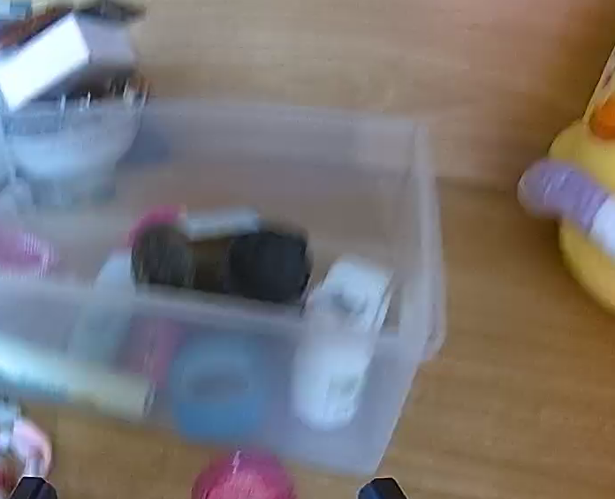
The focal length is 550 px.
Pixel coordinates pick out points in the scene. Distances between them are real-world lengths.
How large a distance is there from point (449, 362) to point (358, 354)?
0.104 meters

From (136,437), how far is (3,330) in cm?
6.7

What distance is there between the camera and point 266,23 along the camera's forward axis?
0.352m

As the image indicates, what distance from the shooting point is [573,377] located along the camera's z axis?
0.235m

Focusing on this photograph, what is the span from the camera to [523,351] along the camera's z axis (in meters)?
0.247

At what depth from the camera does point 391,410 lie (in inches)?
6.43

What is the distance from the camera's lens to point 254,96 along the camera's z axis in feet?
1.254

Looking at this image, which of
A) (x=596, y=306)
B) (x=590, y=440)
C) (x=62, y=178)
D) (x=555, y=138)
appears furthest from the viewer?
(x=555, y=138)

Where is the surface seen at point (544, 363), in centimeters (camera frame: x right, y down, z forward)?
(11.5, 4.9, 24.1)

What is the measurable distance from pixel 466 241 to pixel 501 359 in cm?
9.7

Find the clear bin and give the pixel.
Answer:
[401, 315]

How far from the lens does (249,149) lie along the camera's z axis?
28.8cm

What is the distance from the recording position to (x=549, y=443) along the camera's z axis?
0.203 meters

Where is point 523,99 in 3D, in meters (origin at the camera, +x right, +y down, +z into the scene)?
(0.149, -0.106, 0.344)

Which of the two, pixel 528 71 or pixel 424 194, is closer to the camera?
pixel 424 194

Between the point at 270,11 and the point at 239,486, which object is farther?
the point at 270,11

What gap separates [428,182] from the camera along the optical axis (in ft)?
0.723

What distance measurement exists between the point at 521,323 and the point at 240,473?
16.5cm
